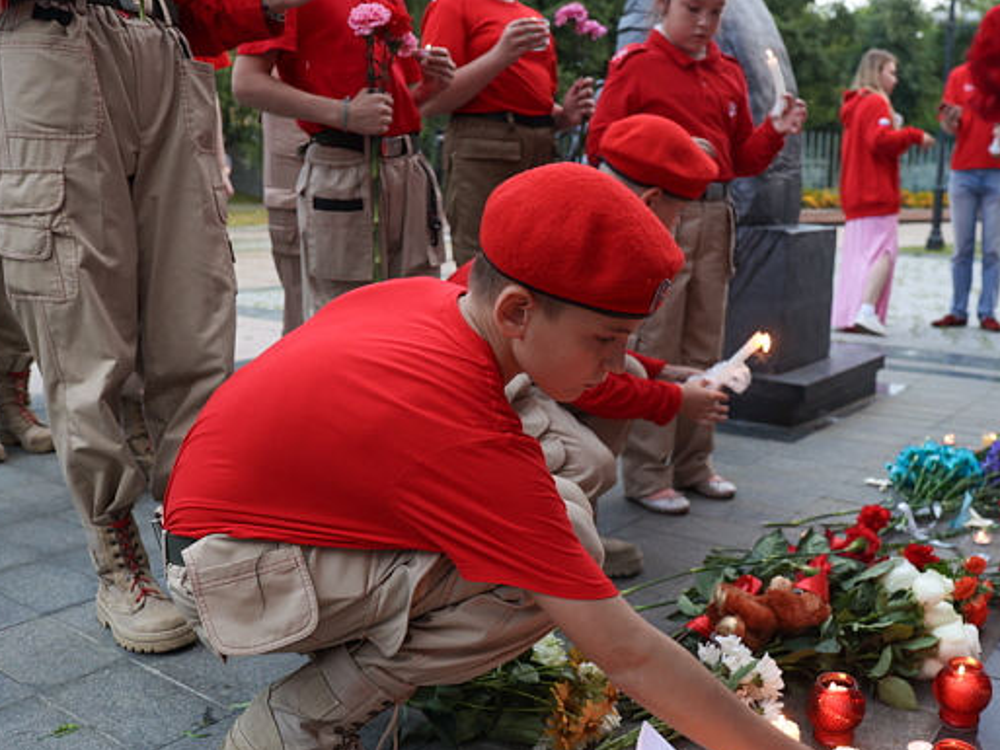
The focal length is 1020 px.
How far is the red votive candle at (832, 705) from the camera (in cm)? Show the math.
Edges: (833, 671), (833, 747)
Actual size ≈ 16.5 cm
Size in pixels = 747 − 671 = 76 px
Depth = focal length × actual size ÷ size in pixels = 1020 × 16.5 ÷ 76 = 221.4 cm
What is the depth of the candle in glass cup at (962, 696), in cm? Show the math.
Edges: (963, 656), (963, 728)
Actual size ≈ 16.3 cm
Size in pixels = 728 − 656 = 72 px
Depth = focal length × actual size ÷ size in pixels = 1020 × 16.3 ÷ 72 = 230.9 cm
